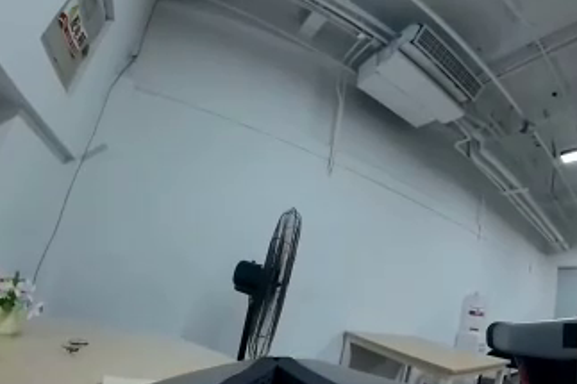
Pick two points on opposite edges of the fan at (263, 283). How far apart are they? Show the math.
Real size ≈ 28.3 cm
Endpoints: (235, 276), (287, 289)
Apparent size = √((287 − 235)² + (289 − 276)²) = 54 px
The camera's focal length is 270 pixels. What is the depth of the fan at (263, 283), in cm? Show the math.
Depth = focal length × real size / apparent size = 270 × 28.3 / 54 = 141.5 cm
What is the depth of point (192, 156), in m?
1.870
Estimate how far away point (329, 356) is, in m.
2.141
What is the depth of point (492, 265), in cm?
331.2
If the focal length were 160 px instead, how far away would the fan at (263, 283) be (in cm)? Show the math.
Depth = focal length × real size / apparent size = 160 × 28.3 / 54 = 83.9 cm
